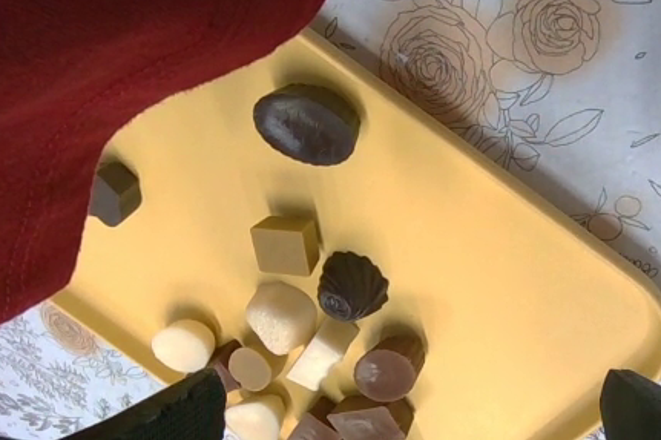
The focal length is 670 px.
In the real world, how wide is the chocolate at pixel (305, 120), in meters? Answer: 0.036 meters
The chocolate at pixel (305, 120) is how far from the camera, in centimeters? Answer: 22.0 centimeters
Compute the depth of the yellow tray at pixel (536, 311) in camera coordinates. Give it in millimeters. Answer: 254 millimeters
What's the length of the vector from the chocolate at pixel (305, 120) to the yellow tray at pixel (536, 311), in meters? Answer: 0.110 meters
